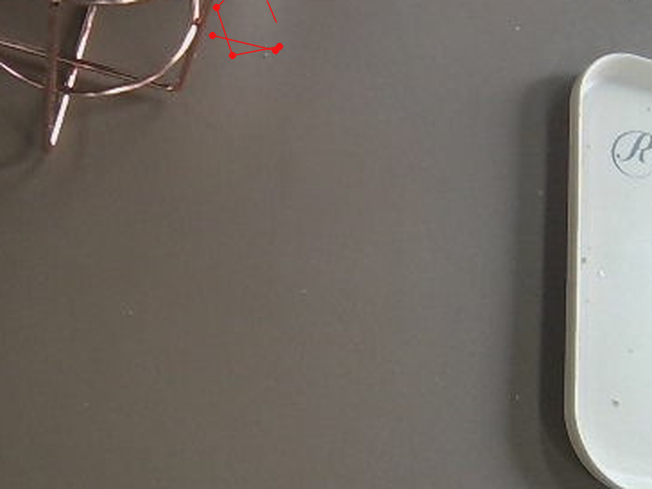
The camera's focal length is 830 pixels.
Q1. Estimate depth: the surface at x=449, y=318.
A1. ~37.4 centimeters

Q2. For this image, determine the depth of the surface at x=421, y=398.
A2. ~35.9 centimeters

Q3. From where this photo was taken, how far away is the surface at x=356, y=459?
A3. ~34.2 centimeters

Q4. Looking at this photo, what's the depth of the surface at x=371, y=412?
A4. ~35.0 centimeters

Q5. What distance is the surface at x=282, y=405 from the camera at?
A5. ~33.8 centimeters

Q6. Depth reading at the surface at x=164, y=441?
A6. ~31.9 centimeters

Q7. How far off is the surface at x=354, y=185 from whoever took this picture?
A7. ~37.8 centimeters

